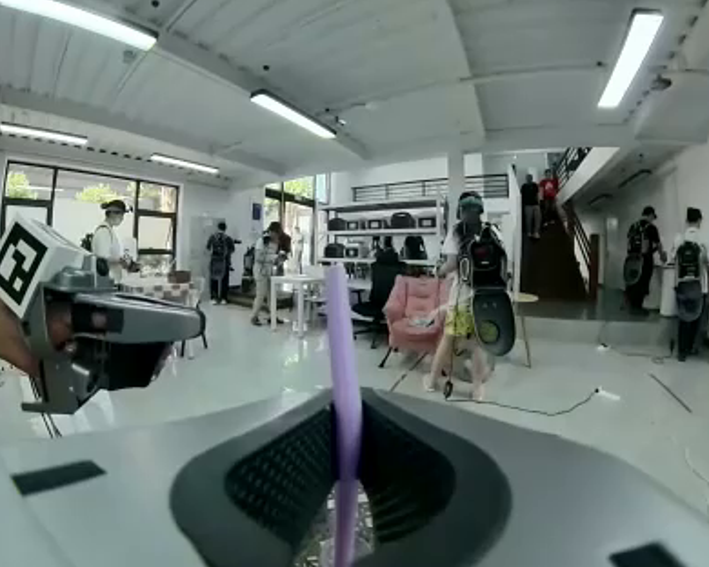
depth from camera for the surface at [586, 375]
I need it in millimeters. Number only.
2127
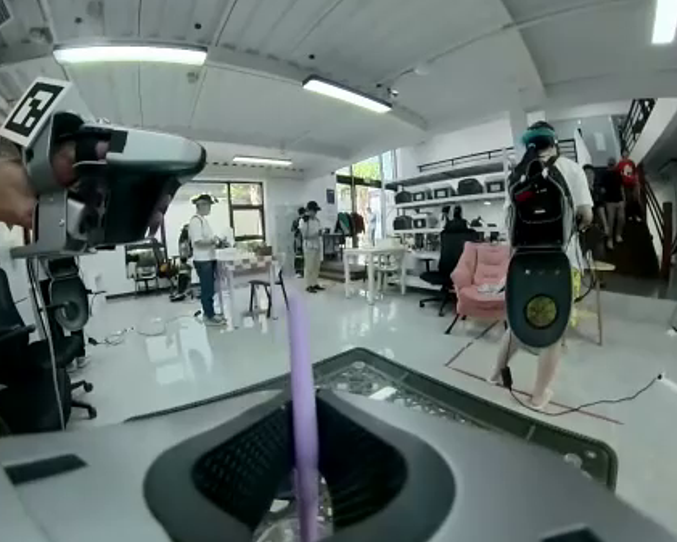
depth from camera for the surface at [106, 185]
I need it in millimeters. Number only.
139
